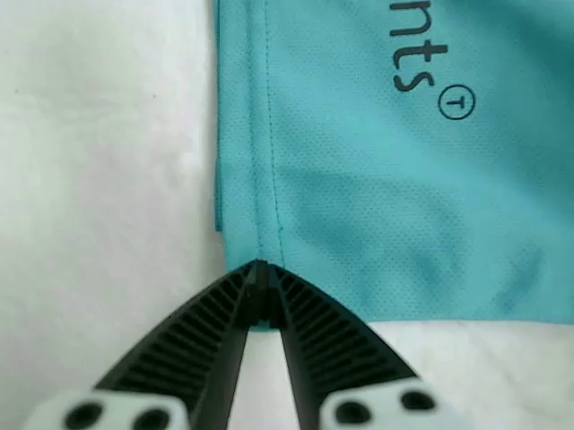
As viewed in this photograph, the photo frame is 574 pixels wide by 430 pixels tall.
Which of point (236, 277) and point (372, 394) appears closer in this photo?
point (372, 394)

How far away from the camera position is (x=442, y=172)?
0.13 metres

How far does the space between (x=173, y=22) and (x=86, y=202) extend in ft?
0.23

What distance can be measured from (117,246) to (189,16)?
0.09 metres

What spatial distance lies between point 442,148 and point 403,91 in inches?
0.88

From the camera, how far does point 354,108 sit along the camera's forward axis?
13.6cm

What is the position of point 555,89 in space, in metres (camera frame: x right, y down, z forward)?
(0.083, -0.039, 0.125)

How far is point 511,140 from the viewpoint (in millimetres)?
128

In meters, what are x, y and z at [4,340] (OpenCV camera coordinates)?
(-0.103, 0.046, 0.148)

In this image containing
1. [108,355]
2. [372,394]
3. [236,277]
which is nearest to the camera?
[372,394]

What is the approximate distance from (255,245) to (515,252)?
8.2 cm

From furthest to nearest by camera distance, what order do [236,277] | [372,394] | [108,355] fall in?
[108,355]
[236,277]
[372,394]

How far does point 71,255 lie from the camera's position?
146 millimetres

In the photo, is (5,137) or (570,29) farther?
(5,137)

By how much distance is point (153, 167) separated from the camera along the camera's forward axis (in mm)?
145

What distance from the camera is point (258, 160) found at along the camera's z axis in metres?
0.14

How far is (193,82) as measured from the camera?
0.474ft

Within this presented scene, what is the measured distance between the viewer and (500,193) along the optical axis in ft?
0.42

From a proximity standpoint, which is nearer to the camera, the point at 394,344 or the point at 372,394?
the point at 372,394

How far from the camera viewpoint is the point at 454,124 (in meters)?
0.13

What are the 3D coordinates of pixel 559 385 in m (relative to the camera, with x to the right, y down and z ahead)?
(0.085, 0.053, 0.126)

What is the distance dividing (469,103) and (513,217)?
3.8 cm

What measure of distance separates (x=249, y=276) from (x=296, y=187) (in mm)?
37
